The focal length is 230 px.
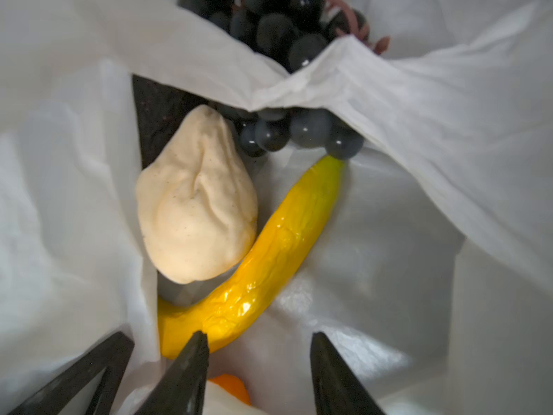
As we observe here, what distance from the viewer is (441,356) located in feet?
0.394

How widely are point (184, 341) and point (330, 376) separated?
10.6cm

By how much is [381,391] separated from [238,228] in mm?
111

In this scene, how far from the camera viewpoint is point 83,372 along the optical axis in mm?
117

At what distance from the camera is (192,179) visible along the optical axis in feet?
0.388

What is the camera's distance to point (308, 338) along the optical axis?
0.143 metres

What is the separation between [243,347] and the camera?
15.9cm

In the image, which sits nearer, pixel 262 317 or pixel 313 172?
pixel 313 172

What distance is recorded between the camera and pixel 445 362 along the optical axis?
0.119m

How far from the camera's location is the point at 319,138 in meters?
0.103

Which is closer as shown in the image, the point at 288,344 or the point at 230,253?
the point at 230,253

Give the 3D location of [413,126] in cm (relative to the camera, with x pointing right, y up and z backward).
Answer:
(3.4, 1.9, -6.2)

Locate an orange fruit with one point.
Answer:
[229,386]

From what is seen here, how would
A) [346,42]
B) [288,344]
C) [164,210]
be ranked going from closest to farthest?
[346,42] → [164,210] → [288,344]

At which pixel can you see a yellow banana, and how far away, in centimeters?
(266, 259), 12.6 centimeters

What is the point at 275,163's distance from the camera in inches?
6.03

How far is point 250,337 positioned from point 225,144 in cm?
11.9

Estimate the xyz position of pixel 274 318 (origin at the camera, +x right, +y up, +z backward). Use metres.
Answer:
(-0.002, -0.067, -0.152)

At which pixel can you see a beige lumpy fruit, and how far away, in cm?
(196, 201), 11.6 cm

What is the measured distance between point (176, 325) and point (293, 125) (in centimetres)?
13.1
